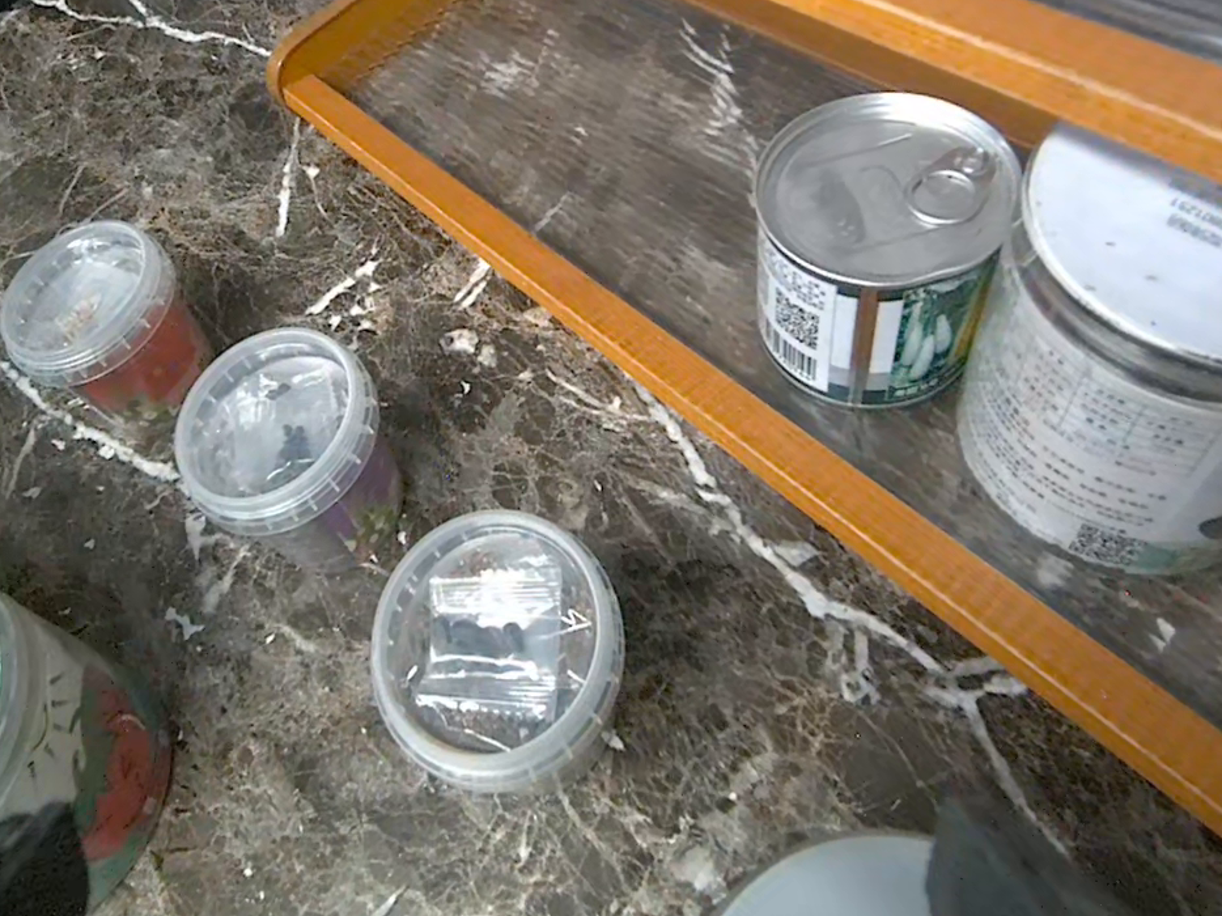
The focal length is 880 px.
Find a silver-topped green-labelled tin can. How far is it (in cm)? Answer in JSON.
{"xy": [892, 173], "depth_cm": 26.9}
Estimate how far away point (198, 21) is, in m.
0.569
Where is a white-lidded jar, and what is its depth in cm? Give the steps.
Location: (291, 478)
Opposite edges: (183, 484), (378, 429)
Span in pixels = √((378 - 183)² + (484 - 429)²) = 203 px
Physical span ≈ 6.6 cm
Distance = focal length · physical span / span in pixels = 880 · 6.6 / 203 = 28.6 cm
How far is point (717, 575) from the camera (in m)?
0.297
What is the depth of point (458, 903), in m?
0.263
